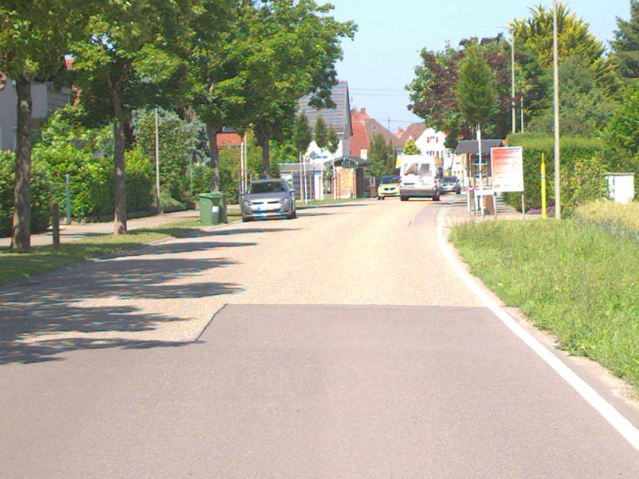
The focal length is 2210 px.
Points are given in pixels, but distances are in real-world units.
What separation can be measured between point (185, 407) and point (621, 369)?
3954mm

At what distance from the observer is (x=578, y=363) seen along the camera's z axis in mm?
17246

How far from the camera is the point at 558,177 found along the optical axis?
62.5m

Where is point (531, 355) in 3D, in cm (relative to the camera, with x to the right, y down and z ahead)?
(173, 95, 1806)

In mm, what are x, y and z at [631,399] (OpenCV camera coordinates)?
(2050, 1046, 14482)

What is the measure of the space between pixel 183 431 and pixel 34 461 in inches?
57.5

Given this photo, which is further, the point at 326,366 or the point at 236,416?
the point at 326,366

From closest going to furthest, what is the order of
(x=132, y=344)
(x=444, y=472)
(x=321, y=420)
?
(x=444, y=472) → (x=321, y=420) → (x=132, y=344)

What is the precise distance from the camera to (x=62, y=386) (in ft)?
50.8

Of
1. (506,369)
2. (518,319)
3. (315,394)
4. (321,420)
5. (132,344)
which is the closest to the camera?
(321,420)

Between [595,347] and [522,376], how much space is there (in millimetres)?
1849

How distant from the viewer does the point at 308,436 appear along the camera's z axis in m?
12.6

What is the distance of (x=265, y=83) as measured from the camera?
258 feet

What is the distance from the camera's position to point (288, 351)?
1831cm

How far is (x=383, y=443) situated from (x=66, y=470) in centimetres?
185

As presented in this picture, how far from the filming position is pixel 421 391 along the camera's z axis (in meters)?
15.0

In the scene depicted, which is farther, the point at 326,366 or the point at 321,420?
the point at 326,366

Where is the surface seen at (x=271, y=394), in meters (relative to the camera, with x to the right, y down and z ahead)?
(-0.32, 1.03, 14.86)

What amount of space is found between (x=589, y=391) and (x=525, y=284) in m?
12.4

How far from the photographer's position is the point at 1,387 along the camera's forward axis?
15.6 meters

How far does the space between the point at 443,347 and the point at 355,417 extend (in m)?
5.36

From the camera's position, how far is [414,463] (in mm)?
11410

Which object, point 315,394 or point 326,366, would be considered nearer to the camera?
point 315,394
